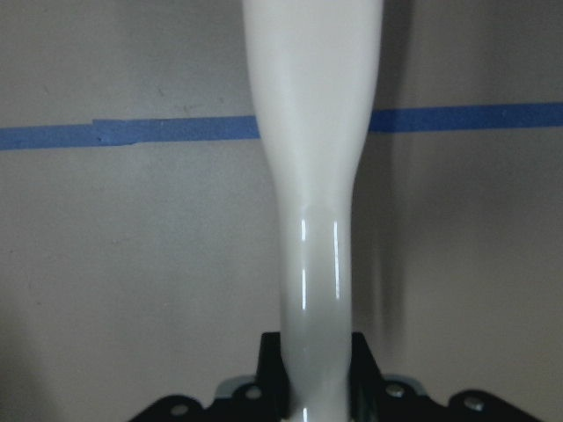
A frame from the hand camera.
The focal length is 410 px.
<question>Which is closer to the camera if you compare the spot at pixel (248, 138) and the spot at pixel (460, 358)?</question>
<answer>The spot at pixel (248, 138)</answer>
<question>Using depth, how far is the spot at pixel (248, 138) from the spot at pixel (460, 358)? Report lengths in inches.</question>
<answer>About 6.3 in</answer>
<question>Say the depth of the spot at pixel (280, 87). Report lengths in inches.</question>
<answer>About 4.4 in</answer>
